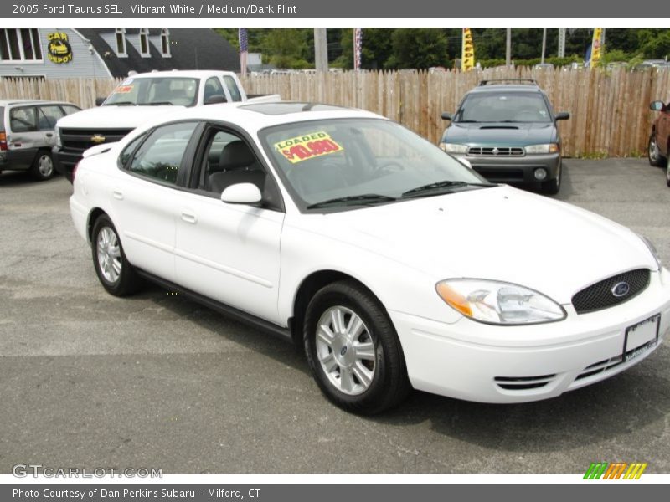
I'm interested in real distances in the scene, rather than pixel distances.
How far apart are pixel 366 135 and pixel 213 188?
116 centimetres

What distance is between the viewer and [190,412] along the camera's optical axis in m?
3.86

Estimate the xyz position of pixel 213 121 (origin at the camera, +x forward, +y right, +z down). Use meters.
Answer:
(4.78, -0.87, -0.93)

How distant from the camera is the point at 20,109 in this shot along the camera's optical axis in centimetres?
1319

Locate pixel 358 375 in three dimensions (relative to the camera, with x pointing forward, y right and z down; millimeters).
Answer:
(3674, 132, 689)

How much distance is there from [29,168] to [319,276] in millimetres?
11559

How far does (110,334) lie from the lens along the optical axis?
5.12 meters

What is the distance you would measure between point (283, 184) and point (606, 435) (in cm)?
232

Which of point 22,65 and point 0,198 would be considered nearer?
point 0,198

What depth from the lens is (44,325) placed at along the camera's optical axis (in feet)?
17.5

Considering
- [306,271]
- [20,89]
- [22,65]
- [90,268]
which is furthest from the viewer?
[22,65]

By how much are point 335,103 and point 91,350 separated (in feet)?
40.2

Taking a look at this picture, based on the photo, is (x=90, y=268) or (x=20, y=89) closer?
(x=90, y=268)

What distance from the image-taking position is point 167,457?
3.38m

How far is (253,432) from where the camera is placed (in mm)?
3605

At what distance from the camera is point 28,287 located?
20.9ft

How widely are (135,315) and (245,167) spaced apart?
1.80 metres

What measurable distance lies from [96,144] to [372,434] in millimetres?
8573

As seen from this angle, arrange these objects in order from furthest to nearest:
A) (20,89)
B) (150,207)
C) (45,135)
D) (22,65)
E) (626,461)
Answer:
(22,65), (20,89), (45,135), (150,207), (626,461)

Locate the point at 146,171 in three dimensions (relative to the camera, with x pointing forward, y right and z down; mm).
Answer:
(5352, -1517, -645)

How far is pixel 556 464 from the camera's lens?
323cm

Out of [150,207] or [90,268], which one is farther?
[90,268]

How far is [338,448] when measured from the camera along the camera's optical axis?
3422 millimetres
